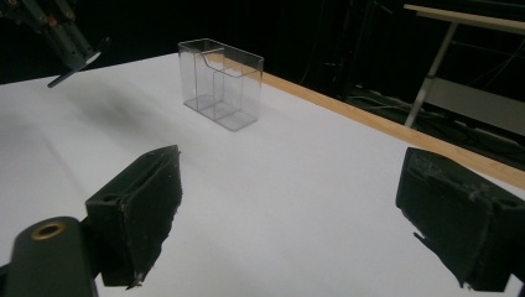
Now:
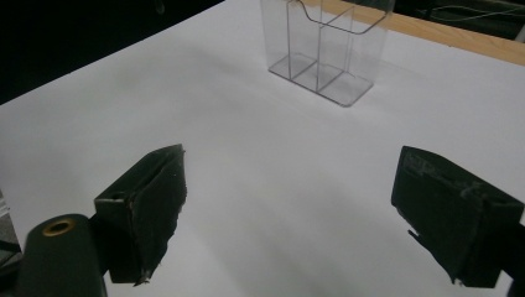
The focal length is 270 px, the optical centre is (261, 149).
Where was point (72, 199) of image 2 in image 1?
out of view
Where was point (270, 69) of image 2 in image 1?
[185, 103]
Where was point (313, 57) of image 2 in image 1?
[212, 94]
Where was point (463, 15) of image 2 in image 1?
[370, 104]
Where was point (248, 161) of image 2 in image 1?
hidden
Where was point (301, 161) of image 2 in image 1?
[190, 161]
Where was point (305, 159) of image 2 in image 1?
[193, 159]
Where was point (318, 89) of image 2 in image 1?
[216, 118]
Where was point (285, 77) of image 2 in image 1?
[194, 109]
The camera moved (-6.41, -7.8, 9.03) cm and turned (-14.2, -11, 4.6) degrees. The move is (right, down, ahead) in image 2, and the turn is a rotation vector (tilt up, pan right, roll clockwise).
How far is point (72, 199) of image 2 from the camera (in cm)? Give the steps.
Match in image 1: out of view, so can't triangulate
Estimated depth ≈ 25.8 cm
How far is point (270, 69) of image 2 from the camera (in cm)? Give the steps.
Match in image 1: (185, 103)
Lens distortion: small
With the camera's turn undone = (185, 103) rotated by (14.2, 11, -4.6) degrees = (229, 37)
Parallax in x = 229 − 270 = -41 px
Pixels from centre = 229 − 261 = -32 px
Depth = (focal length × move right − pixels from centre × move ahead) ÷ parallax = (270 × (-6.41) − (-32) × 9.03) ÷ (-41) = (-1730.7 − (-288.96)) ÷ (-41) = -1441.74 ÷ (-41) = 35.2 cm
